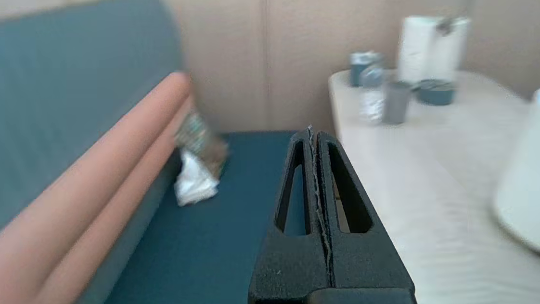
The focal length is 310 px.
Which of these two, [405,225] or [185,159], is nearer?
[405,225]

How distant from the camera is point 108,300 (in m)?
0.775

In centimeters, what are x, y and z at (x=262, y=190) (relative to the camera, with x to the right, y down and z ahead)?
(-2.5, 13.4, 111.4)

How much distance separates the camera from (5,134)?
1.753ft

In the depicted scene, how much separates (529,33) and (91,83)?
1.601 metres

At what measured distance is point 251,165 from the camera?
1.264 m

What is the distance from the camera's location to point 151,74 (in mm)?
1048

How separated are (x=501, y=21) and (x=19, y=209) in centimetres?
165.1

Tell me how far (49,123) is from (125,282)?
0.439 metres

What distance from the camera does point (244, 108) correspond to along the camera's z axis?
149.2cm

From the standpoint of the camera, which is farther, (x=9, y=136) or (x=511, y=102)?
(x=511, y=102)

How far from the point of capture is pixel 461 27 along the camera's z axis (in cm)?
98.2

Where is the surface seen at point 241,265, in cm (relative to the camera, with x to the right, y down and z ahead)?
(-7.4, 29.9, 83.8)

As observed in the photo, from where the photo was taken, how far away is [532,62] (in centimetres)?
130.7

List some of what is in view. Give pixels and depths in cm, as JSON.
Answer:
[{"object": "bench seat", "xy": [204, 245], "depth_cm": 90.8}]

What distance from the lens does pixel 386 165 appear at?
2.395 ft

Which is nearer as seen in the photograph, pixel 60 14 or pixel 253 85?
pixel 60 14

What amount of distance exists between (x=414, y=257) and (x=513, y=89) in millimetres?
1300
